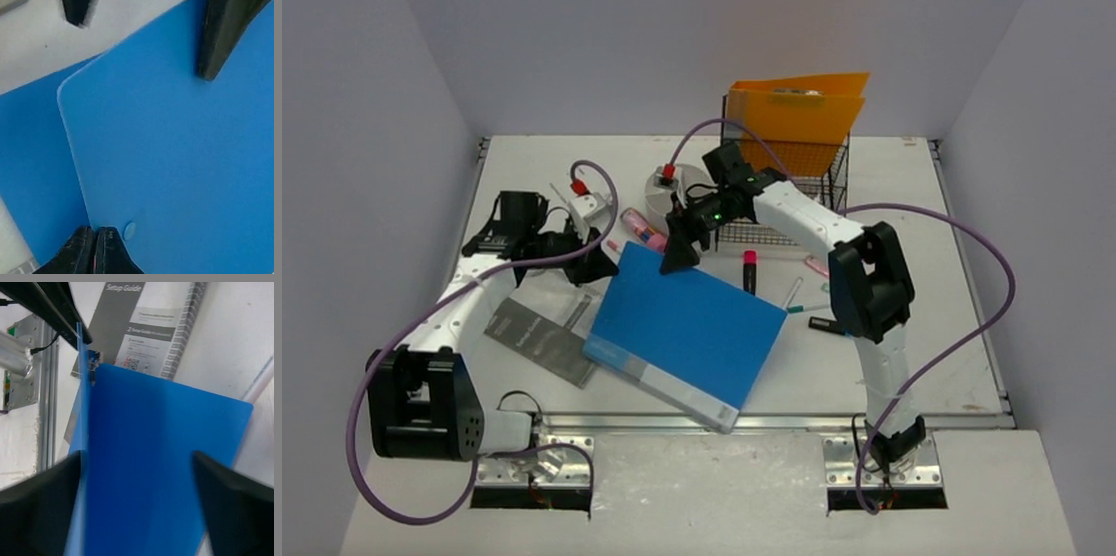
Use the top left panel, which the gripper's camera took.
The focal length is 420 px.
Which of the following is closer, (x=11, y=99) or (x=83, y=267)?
(x=83, y=267)

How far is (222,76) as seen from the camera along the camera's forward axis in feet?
0.593

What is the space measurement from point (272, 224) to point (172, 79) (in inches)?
5.10

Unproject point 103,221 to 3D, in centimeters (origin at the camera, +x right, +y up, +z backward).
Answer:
(-1.3, -3.3, -15.8)

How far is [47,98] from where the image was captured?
30.8 cm

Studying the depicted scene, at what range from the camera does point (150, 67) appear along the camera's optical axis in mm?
155

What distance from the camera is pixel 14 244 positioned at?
11.06 inches

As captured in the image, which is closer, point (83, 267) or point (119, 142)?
point (83, 267)

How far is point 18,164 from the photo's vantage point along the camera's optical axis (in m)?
0.290

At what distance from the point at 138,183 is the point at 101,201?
0.018 meters

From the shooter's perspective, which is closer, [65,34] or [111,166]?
[111,166]

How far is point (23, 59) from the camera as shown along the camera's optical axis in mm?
317

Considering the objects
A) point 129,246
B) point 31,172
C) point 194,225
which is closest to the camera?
point 129,246

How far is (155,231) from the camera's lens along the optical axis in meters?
0.181

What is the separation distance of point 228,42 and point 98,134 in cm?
6.0

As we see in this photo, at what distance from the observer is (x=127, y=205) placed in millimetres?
165

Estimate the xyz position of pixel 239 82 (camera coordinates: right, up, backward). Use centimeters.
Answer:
(4.4, 2.3, -18.9)

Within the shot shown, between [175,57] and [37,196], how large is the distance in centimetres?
16.8

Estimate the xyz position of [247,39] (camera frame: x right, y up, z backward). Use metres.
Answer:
(0.046, 0.040, -0.184)

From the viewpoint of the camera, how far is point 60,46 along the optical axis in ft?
1.074

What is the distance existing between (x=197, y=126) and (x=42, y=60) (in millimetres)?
179

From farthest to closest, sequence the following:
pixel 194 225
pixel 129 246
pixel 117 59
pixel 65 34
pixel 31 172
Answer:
1. pixel 65 34
2. pixel 31 172
3. pixel 194 225
4. pixel 129 246
5. pixel 117 59

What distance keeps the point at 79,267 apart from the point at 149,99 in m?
0.076
